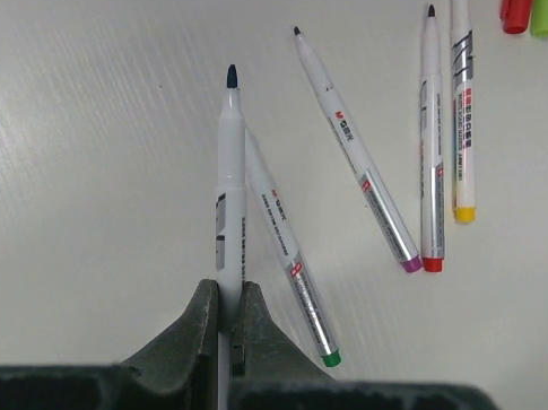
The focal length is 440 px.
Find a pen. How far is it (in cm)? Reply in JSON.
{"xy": [381, 202], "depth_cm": 21.9}
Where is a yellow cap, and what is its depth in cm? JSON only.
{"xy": [463, 214], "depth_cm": 23.0}
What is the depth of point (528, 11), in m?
0.229
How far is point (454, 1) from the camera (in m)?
0.224
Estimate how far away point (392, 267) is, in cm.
22.8
